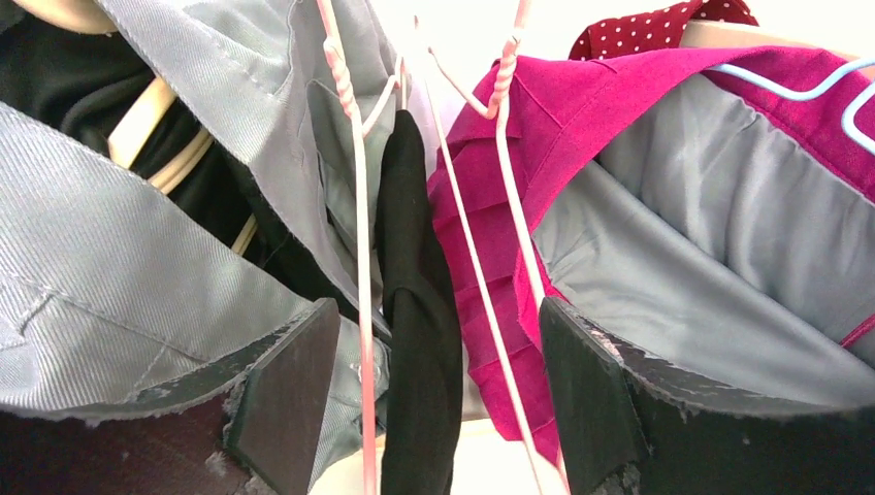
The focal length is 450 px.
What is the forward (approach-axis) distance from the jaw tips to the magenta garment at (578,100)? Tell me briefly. Around 152 mm forward.
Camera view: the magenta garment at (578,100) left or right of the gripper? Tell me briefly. Easy: right.
